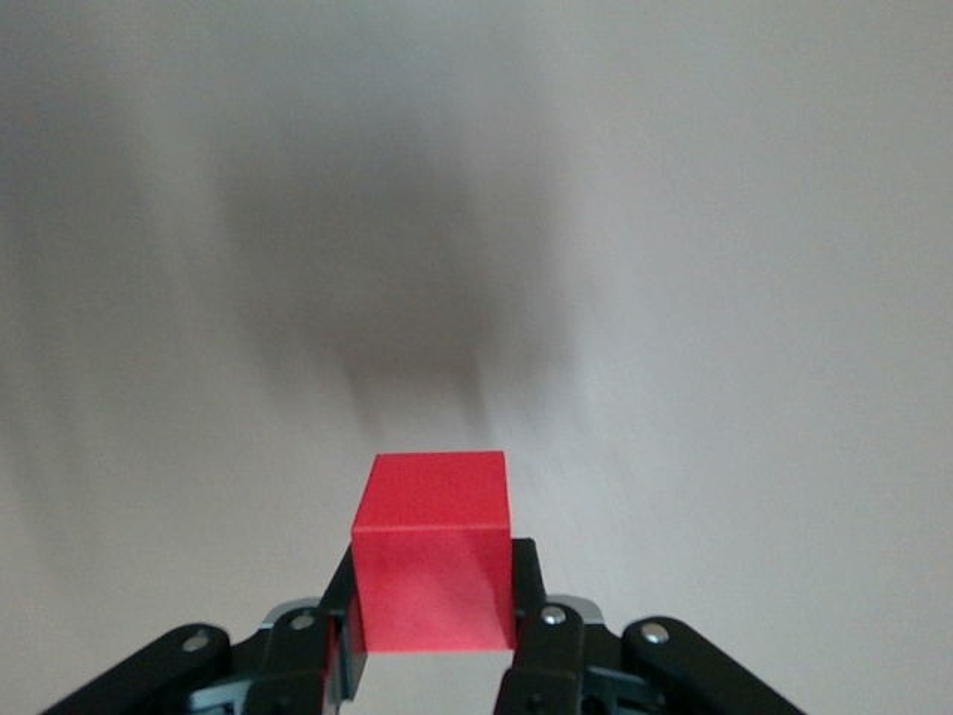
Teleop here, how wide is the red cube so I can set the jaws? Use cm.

Just about 3.4 centimetres.

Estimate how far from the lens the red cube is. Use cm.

12.4 centimetres, roughly.

